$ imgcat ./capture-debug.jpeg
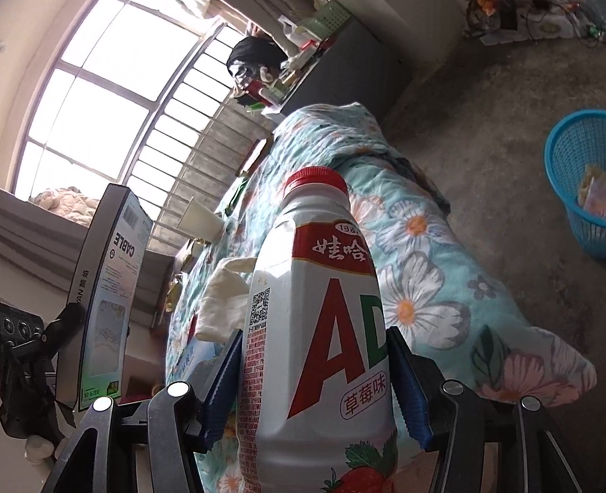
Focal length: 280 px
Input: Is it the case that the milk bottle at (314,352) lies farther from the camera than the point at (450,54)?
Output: No.
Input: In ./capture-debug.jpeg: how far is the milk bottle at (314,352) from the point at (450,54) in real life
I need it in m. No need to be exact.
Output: ~1.43 metres.
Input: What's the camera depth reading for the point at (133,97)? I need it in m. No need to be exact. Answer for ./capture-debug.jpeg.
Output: ~1.86 metres.
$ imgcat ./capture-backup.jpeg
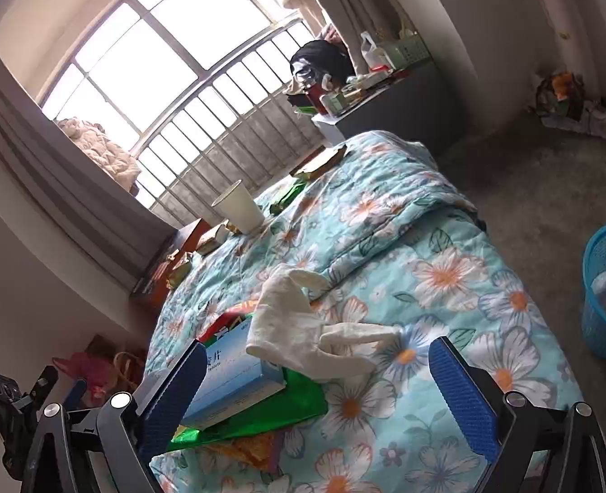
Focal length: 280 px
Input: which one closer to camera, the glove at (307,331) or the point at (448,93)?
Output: The glove at (307,331).
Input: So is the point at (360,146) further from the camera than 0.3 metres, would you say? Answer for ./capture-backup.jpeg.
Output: Yes.
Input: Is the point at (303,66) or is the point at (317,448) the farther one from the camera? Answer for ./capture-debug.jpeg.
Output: The point at (303,66).
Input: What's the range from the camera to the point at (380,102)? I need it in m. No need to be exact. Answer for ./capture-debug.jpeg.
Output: ~1.11 metres.
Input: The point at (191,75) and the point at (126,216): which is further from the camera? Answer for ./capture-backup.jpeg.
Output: The point at (191,75).
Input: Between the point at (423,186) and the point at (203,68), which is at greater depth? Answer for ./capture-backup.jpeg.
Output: The point at (203,68).
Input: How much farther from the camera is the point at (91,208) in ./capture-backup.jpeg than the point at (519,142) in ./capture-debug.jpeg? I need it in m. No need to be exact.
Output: 0.64 metres.
